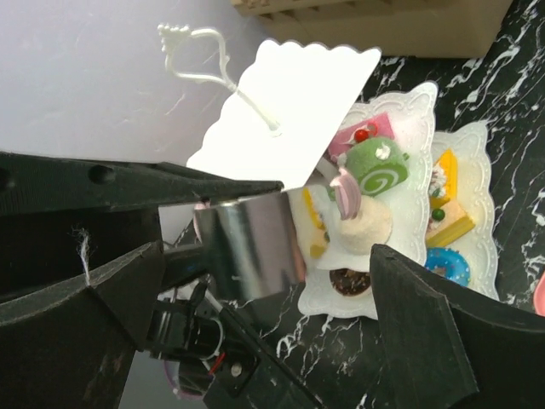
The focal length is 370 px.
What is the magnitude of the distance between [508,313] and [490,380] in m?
0.02

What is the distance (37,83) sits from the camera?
608 mm

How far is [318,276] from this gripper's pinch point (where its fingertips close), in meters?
0.38

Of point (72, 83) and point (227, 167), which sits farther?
point (72, 83)

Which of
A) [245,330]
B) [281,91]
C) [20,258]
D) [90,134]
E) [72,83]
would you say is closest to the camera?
[20,258]

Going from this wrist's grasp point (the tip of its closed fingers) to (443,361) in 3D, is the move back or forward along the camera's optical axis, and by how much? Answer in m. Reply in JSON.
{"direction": "back", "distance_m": 0.068}

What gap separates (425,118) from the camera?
353mm

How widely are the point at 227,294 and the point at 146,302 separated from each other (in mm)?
32

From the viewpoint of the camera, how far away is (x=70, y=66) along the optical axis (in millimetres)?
625

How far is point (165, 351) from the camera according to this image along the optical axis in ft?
1.61

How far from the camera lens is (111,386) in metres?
0.10

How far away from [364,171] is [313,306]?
235 mm

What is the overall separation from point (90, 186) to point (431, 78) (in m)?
0.54

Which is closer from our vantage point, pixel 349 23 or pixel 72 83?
pixel 349 23

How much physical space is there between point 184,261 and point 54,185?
5.7 centimetres

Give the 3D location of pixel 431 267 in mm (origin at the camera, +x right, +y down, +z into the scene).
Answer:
(178, 70, 406)

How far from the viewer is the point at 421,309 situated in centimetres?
9.3

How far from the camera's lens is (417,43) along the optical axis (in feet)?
1.77

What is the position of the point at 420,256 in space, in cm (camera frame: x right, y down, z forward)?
(12.3, 4.4, 30.3)

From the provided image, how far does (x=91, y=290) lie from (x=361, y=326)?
42.0 cm

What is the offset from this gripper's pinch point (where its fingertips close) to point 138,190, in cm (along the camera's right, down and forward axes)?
(-5.2, -2.5, 0.4)

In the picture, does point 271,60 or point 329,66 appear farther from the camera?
point 271,60

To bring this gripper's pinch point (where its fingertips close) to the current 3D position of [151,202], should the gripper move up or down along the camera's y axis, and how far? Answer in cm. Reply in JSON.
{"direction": "up", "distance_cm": 2.0}

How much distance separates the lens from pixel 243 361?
0.55 meters

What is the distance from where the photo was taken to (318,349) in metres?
0.48

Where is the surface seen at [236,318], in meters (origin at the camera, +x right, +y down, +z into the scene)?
(-0.058, 0.184, 0.596)

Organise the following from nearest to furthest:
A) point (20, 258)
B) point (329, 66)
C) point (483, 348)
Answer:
1. point (483, 348)
2. point (20, 258)
3. point (329, 66)
